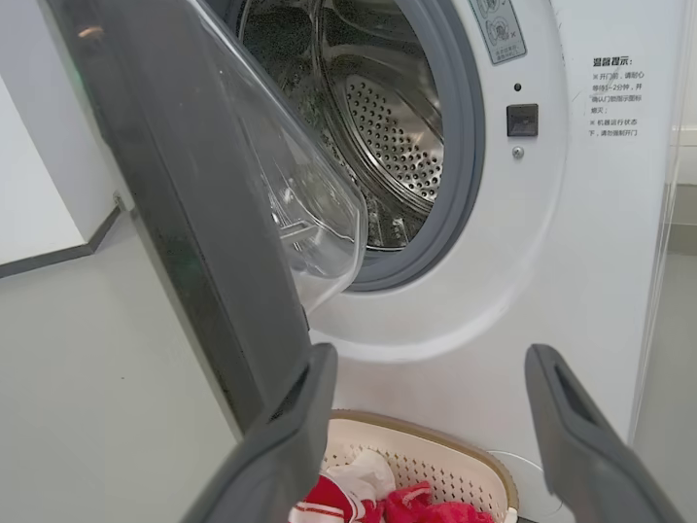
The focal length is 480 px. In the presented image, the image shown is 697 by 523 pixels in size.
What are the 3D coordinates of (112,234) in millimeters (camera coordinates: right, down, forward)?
(-872, -97, 1883)

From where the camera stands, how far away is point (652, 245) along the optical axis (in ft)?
0.964

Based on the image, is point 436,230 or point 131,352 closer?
point 436,230

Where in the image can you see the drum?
(377, 126)

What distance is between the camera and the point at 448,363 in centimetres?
44.4

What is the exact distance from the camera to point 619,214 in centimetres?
29.7

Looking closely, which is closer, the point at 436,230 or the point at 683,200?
the point at 436,230

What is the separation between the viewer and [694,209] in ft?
3.127

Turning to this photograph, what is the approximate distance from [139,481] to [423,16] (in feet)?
2.405

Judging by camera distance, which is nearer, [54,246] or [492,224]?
[492,224]

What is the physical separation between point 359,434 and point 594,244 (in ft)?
1.168

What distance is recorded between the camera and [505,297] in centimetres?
38.3

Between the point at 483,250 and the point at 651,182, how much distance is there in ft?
0.466

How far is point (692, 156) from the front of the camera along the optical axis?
3.253ft

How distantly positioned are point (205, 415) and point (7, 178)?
1.104 m

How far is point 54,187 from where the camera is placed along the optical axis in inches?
60.30

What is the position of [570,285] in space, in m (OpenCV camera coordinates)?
(0.165, 0.018, 0.339)

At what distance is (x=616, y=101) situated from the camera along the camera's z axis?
0.886 feet
